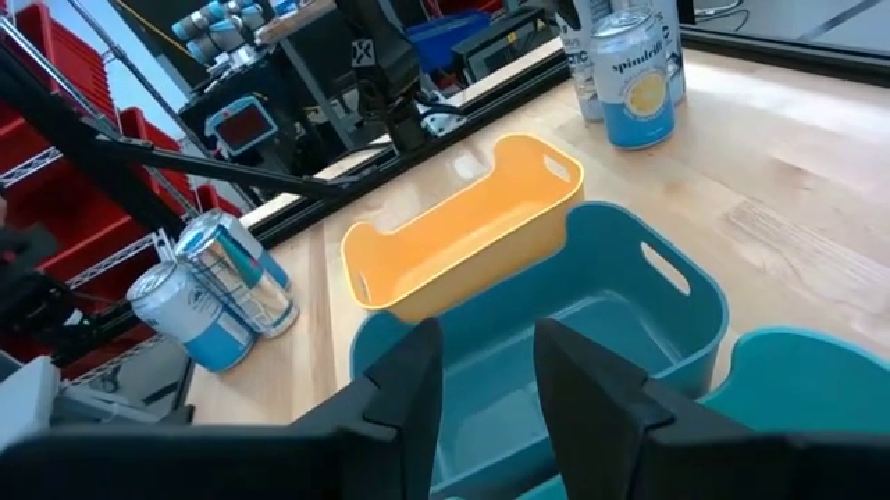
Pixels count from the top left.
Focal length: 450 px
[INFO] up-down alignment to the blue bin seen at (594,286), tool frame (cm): down: 8.7
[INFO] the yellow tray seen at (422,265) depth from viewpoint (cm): 46.9
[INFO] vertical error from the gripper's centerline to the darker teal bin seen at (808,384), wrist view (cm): down: 6.5
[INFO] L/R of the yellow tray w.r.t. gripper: left
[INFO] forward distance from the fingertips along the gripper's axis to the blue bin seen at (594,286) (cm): 21.3
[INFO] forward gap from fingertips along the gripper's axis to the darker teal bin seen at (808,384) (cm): 6.5
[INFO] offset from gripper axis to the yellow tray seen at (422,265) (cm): left: 3.7 / down: 12.1
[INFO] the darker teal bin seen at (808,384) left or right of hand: right
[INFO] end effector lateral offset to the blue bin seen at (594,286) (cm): right: 10.0
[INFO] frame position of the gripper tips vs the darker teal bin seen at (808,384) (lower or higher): higher
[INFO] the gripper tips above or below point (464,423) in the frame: above
